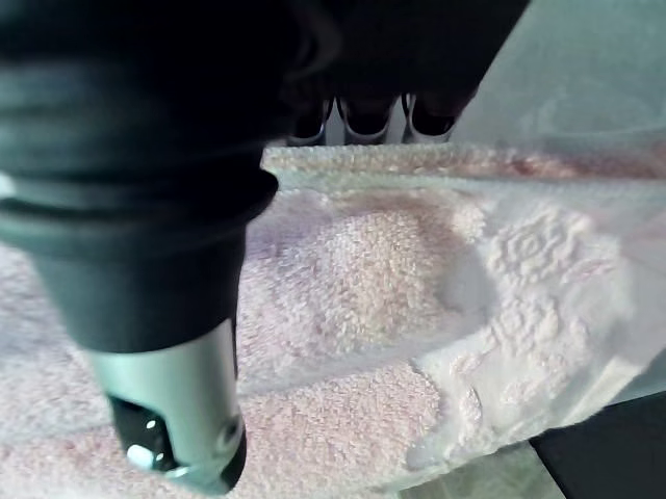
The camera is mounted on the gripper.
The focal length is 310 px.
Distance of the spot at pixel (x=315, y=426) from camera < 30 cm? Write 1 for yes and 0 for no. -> 1
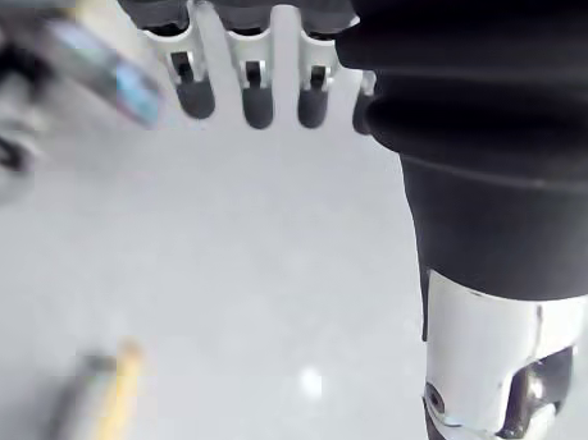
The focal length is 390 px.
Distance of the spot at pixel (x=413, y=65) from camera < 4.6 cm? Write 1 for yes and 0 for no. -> 0
